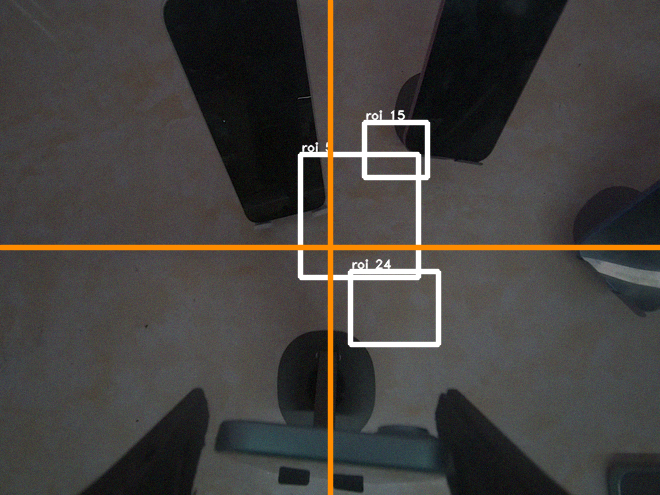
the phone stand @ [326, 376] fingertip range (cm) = 12.6
